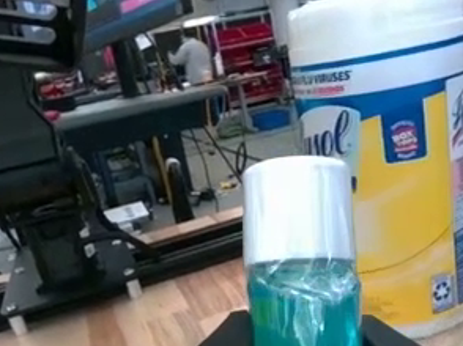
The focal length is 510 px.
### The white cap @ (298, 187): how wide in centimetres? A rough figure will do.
Edge to edge, the white cap @ (298, 187) spans 2 centimeters.

